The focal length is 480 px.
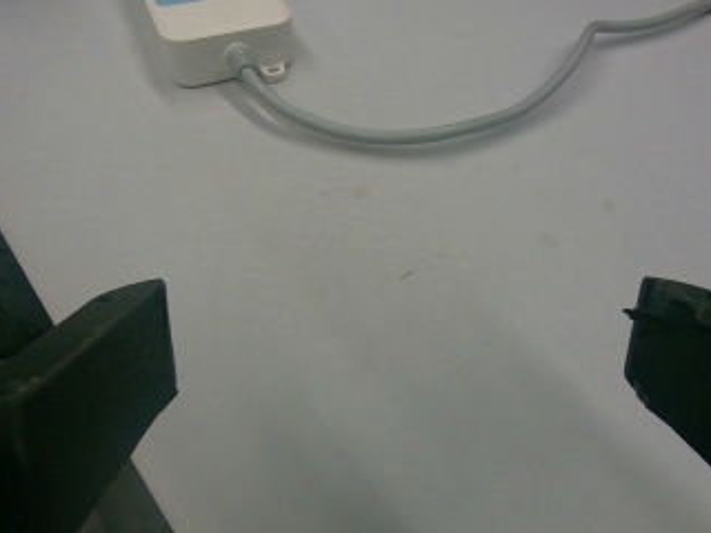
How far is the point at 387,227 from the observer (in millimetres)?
217

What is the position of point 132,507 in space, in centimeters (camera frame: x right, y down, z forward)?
(-6.8, 7.4, 14.7)

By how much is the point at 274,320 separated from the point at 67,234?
0.099 meters

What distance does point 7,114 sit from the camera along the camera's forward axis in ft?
0.809

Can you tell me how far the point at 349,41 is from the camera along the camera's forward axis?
30.8 centimetres

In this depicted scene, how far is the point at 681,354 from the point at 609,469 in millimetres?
103

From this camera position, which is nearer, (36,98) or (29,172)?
(29,172)

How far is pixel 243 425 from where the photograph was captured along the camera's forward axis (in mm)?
164

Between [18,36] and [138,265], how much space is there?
199mm

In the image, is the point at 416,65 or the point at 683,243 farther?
the point at 416,65

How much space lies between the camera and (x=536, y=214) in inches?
8.95

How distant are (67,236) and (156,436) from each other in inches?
3.92

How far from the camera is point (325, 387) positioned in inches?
6.84

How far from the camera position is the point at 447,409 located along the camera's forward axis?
0.562 ft

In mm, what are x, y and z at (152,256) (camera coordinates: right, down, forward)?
(-85, -4, 201)

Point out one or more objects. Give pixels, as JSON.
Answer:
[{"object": "cable", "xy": [418, 134]}]

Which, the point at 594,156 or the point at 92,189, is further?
the point at 594,156

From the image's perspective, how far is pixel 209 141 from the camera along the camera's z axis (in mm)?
243
